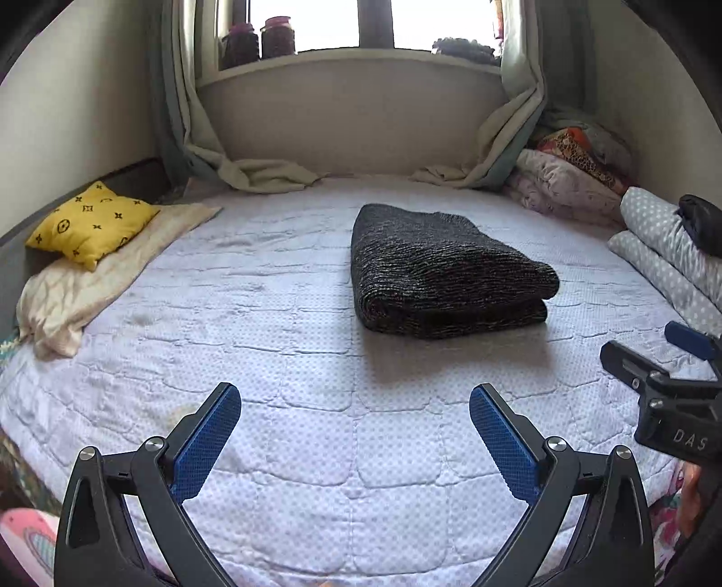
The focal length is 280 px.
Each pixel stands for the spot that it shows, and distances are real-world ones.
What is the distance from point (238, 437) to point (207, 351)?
4.41 inches

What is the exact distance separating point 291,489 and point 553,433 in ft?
0.710

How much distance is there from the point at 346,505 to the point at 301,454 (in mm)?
53

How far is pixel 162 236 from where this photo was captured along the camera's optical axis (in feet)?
1.749

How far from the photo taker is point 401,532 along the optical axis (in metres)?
0.133

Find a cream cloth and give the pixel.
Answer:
(77,289)

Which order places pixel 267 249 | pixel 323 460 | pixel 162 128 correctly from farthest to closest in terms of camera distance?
pixel 162 128, pixel 267 249, pixel 323 460

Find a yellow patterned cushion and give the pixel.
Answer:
(90,224)

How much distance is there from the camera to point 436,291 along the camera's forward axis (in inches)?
10.29

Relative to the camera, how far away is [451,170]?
3.268 feet

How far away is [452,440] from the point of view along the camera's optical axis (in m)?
0.188

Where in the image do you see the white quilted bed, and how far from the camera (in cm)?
(316,407), 21.8 cm

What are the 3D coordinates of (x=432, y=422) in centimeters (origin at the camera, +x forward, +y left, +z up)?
(20.3, -6.4, -9.5)

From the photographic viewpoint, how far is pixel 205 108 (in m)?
0.802

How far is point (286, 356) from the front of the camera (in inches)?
10.32

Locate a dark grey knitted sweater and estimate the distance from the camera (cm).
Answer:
(433, 271), 26.8 cm

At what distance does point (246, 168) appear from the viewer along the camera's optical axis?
0.888 meters

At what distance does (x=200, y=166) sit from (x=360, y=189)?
1.987 feet

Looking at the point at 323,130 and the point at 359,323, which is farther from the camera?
the point at 323,130

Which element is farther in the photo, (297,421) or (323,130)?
(323,130)

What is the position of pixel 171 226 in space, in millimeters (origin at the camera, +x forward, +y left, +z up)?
(582, 465, 201)
